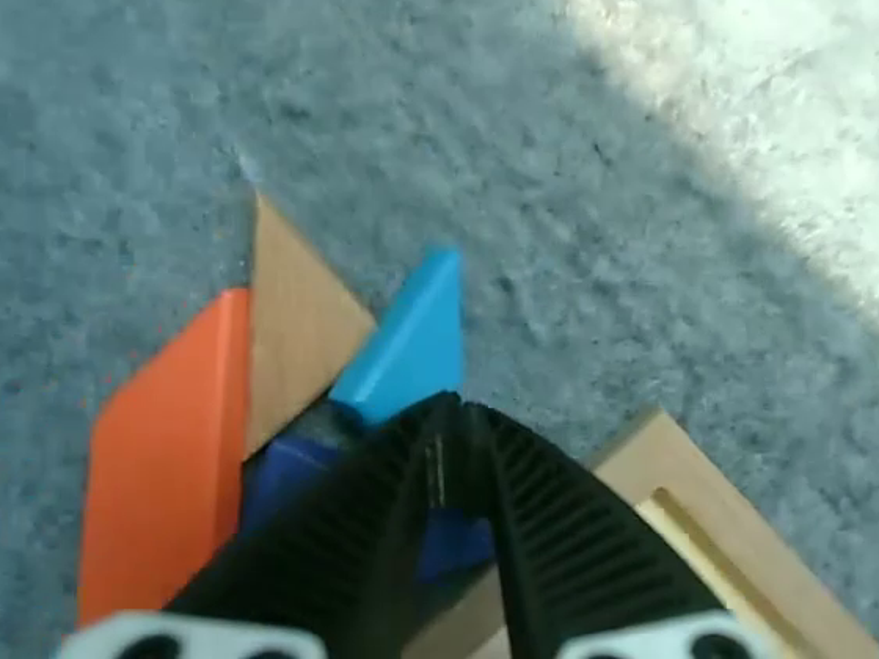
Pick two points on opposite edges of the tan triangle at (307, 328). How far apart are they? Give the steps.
True size ≈ 2.1 cm
Edges: (250, 326), (369, 331)
Size in pixels = sqrt((369 - 250)^2 + (331 - 326)^2) = 119 px
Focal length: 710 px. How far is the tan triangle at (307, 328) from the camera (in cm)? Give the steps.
Distance = focal length * true size / size in pixels = 710 * 2.1 / 119 = 12.5 cm
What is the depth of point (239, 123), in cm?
13.0
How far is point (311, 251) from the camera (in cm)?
12.7
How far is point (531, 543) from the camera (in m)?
0.092
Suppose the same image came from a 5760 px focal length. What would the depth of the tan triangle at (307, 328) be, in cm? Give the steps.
Distance = focal length * true size / size in pixels = 5760 * 2.1 / 119 = 101.6 cm
